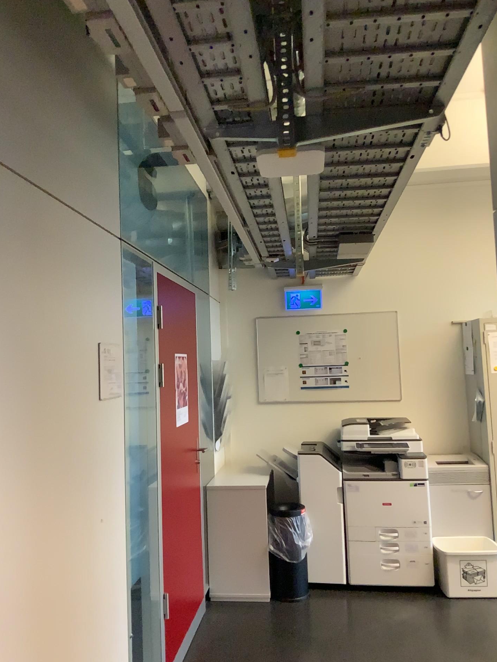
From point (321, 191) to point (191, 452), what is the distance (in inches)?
72.1

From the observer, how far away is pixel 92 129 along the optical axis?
2.12 meters

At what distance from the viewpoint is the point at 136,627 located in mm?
2296

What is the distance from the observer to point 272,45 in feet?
4.45

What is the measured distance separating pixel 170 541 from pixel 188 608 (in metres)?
0.49

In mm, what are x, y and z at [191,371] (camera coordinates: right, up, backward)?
(-367, -261, -3559)

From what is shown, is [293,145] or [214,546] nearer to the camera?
[293,145]

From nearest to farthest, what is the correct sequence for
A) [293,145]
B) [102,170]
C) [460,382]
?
[293,145] → [102,170] → [460,382]

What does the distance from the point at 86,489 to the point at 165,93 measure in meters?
1.30

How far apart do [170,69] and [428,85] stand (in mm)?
667

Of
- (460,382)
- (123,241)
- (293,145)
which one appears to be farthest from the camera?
(460,382)

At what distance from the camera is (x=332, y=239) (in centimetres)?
349

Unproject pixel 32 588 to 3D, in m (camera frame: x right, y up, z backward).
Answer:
(-0.59, -0.70, -1.51)

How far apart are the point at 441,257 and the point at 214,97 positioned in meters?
3.58

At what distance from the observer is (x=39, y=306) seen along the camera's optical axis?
162 cm

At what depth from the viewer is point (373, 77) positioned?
140 cm

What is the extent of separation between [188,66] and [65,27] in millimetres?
814

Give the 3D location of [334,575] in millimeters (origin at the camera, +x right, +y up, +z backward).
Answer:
(609, -1724, -3945)

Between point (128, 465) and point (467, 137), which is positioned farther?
point (467, 137)

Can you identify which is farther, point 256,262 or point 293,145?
point 256,262

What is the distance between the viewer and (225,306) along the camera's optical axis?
15.9ft

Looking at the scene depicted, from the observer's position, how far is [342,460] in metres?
4.12

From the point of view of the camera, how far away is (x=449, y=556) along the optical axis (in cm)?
379
